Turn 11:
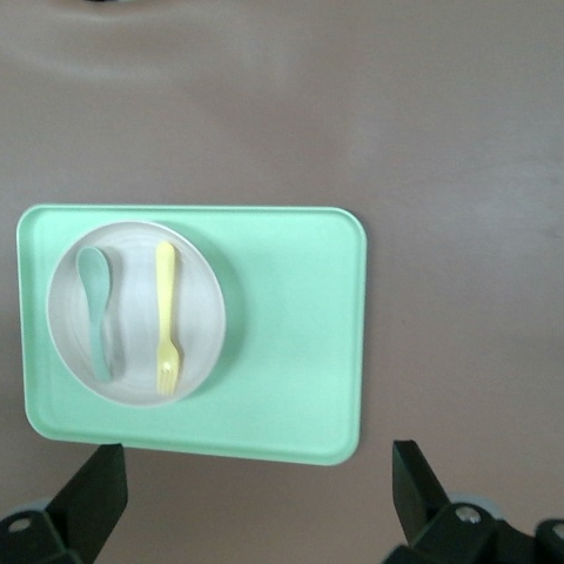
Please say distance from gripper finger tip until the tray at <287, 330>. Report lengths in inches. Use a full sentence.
Right now, the tray at <287, 330> is 12.1 inches from the gripper tips.
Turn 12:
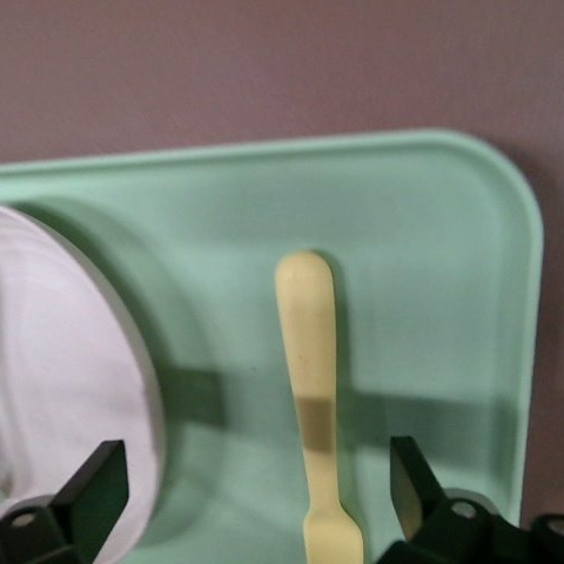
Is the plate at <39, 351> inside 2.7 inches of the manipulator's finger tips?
no
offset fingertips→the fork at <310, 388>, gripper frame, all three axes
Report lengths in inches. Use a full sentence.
For the jaws to reach the fork at <310, 388>, they need to travel 0.8 inches right, 0.7 inches up and 0.6 inches forward.
